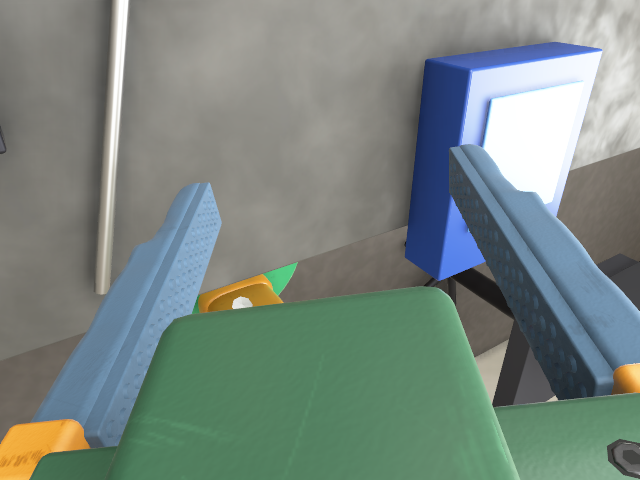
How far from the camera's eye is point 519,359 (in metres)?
1.235

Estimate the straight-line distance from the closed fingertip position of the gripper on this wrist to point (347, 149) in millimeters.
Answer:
164

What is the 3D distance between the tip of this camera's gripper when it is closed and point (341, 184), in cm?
17.0

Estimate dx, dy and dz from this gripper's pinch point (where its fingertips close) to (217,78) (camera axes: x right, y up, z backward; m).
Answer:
(-0.058, 0.068, -0.090)

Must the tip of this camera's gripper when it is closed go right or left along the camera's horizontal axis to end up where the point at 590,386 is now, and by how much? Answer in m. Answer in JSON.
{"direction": "right", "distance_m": 0.040}

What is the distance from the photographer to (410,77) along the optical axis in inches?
12.88

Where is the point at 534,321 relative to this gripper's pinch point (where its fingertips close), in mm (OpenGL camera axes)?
(40, -35, 69)

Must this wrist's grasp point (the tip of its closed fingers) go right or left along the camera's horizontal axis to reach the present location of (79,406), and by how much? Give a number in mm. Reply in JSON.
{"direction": "left", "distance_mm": 46}

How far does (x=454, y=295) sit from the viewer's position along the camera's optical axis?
1.785 meters

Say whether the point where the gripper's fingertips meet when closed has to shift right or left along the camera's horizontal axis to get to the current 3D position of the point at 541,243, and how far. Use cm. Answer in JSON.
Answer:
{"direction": "right", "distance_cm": 4.5}

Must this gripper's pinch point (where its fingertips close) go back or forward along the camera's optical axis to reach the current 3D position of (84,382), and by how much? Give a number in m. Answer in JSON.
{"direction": "back", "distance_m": 0.077}

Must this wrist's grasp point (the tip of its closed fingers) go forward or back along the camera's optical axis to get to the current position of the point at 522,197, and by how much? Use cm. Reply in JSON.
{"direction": "back", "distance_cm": 4.4}

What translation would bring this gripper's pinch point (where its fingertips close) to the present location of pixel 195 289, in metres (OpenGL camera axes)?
(-0.039, -0.032, 0.031)

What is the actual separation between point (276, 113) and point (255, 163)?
3.2cm

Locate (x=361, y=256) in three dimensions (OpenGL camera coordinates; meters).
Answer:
(0.129, -0.051, -1.497)

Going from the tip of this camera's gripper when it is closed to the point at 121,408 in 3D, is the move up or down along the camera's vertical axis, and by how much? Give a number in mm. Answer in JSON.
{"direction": "down", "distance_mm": 50}

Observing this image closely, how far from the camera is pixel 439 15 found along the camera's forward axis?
0.317 meters

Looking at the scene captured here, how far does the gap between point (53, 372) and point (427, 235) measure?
1061 mm

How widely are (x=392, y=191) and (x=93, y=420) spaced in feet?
1.001

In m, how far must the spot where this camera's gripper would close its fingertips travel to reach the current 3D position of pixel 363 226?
0.201
